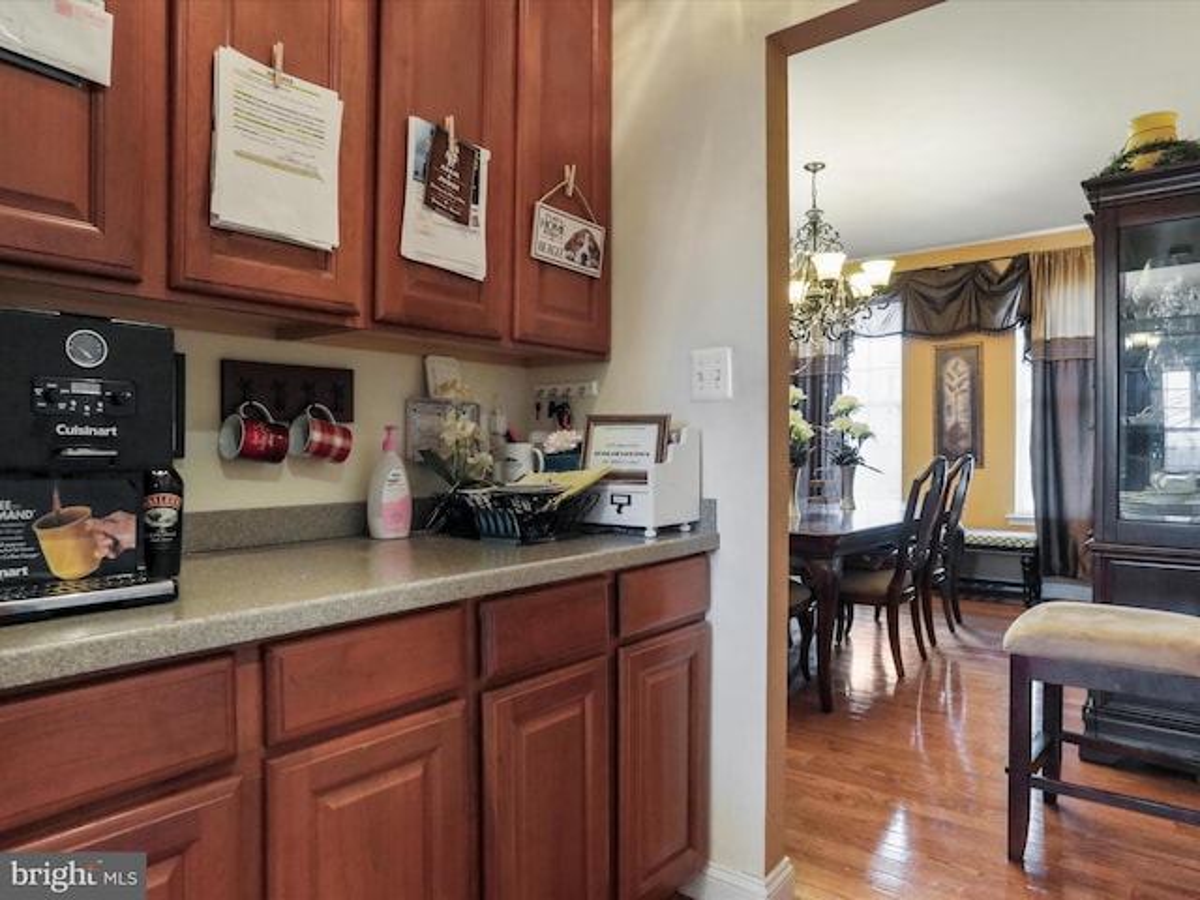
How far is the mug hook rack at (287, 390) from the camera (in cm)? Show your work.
Endpoints: (219, 389), (354, 392)
Physical span ~ 28.8 cm
Span in pixels = sqrt((354 - 219)**2 + (392 - 389)**2) = 135 px
Focal length ~ 750 px
Distance = focal length * physical span / span in pixels = 750 * 28.8 / 135 = 160.0 cm
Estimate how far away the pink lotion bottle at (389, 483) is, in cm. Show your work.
Endpoints: (389, 425), (389, 539)
Physical span ~ 25.6 cm
Span in pixels = 539 - 425 = 114 px
Distance = focal length * physical span / span in pixels = 750 * 25.6 / 114 = 168.4 cm
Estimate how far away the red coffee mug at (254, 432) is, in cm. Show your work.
Endpoints: (219, 432), (289, 432)
Physical span ~ 14.1 cm
Span in pixels = 289 - 219 = 70 px
Distance = focal length * physical span / span in pixels = 750 * 14.1 / 70 = 151.1 cm
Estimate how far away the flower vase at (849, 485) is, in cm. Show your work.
Endpoints: (848, 464), (848, 511)
Physical span ~ 25.3 cm
Span in pixels = 511 - 464 = 47 px
Distance = focal length * physical span / span in pixels = 750 * 25.3 / 47 = 403.7 cm
